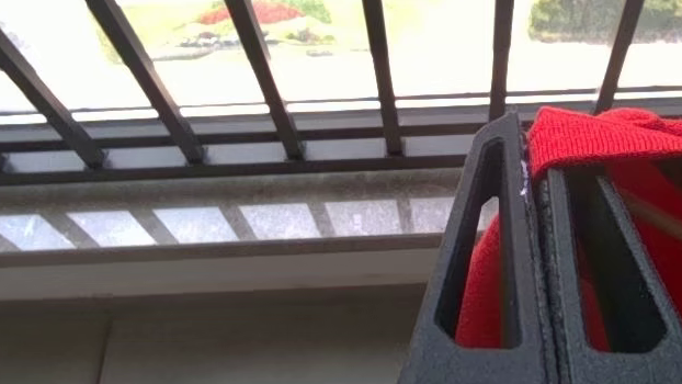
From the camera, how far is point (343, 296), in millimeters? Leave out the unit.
1230
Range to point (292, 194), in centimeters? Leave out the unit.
101.1
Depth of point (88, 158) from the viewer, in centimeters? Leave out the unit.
100.6
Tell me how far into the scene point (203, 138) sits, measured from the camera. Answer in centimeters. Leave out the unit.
99.5
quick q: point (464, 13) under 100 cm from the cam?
Yep
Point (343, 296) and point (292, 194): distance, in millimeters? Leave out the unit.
288
